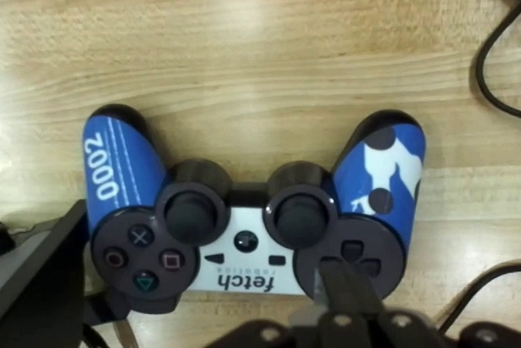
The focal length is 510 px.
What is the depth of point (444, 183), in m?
0.247
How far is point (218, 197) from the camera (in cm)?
20.4
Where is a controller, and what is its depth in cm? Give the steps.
Pixel: (192, 231)
Opposite edges: (87, 207), (413, 215)
Apparent size = sqrt((413 - 87)^2 + (215 - 207)^2) = 326 px
Real size: about 13.9 cm
Distance from the camera = focal length * real size / apparent size = 510 * 13.9 / 326 = 21.7 cm
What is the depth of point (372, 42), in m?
0.228
